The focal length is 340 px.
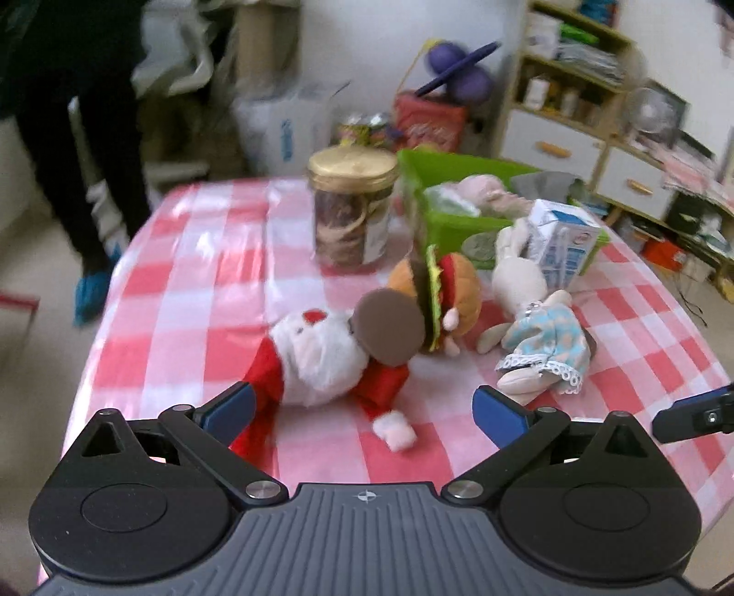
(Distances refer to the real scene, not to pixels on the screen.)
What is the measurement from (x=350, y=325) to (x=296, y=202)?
278mm

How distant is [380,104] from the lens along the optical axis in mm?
1193

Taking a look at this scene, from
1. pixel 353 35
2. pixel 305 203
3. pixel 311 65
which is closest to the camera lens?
pixel 305 203

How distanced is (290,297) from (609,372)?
1.044 feet

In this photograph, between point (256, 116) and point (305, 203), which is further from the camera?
point (256, 116)

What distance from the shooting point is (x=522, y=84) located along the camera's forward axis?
0.846 metres

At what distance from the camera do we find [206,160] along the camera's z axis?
3.840ft

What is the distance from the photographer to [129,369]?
0.235m

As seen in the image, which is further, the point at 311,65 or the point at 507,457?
the point at 311,65

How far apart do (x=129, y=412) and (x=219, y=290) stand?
145 millimetres

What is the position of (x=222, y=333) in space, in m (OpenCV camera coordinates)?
(-0.122, 0.020, 0.273)

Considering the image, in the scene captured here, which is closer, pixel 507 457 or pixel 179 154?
pixel 507 457

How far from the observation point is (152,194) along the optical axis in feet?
2.930

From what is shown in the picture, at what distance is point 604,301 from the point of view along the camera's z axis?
349 millimetres

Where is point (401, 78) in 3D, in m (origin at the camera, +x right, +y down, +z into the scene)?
(0.135, -0.891, 1.101)

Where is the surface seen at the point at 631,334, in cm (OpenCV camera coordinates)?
(31.1, 2.9, 31.3)

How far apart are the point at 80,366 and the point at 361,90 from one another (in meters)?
1.315

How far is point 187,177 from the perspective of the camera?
1123mm

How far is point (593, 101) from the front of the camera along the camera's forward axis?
2.831 feet

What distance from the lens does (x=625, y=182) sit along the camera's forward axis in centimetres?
90.9

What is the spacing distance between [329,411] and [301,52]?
141.4 cm

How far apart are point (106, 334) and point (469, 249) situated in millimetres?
374

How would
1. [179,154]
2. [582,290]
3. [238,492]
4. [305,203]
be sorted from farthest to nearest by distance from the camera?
[179,154] > [305,203] > [582,290] > [238,492]
